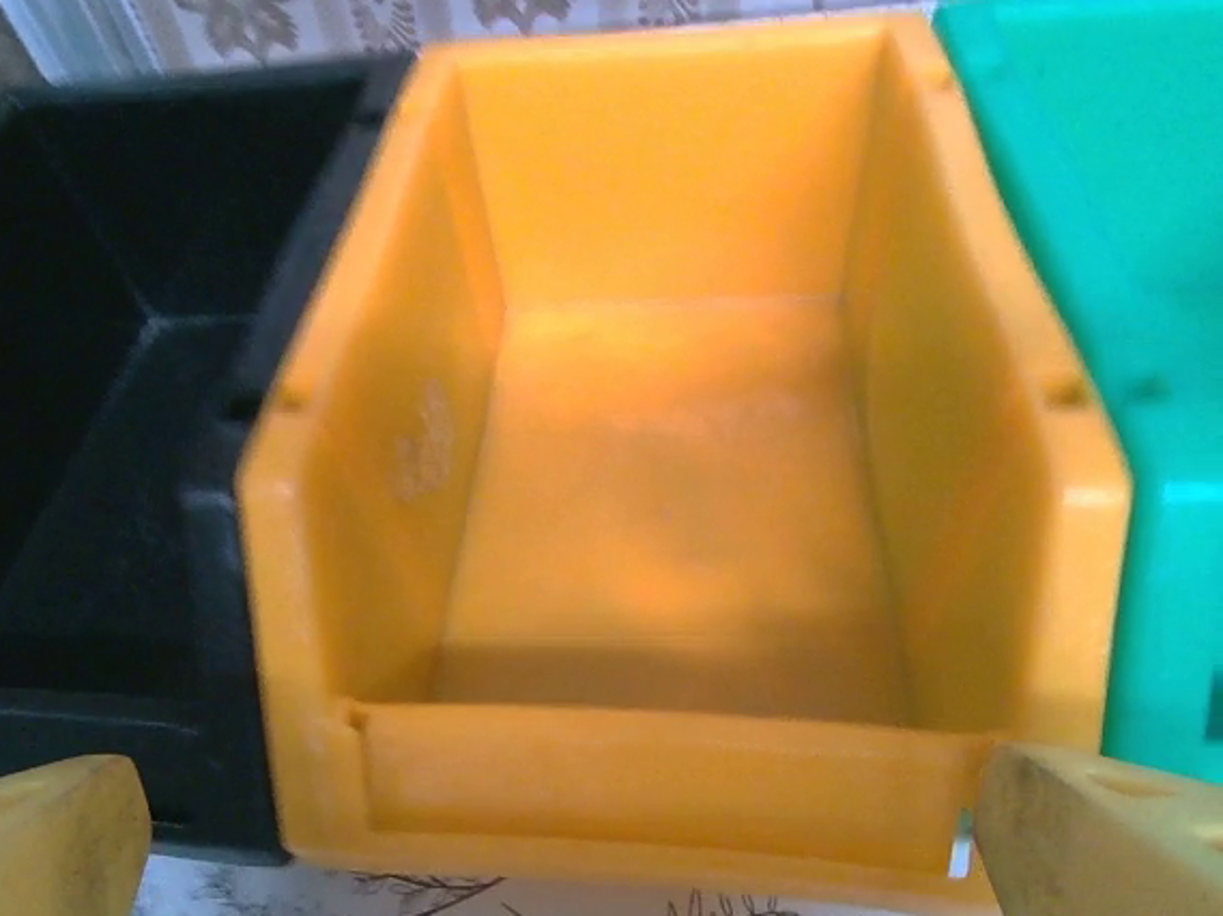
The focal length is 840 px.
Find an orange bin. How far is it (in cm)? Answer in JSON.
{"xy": [686, 480], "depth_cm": 20.9}
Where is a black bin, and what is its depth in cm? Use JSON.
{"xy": [74, 310], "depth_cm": 24.5}
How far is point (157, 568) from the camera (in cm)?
21.5
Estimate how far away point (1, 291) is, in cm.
22.0
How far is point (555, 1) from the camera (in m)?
0.405
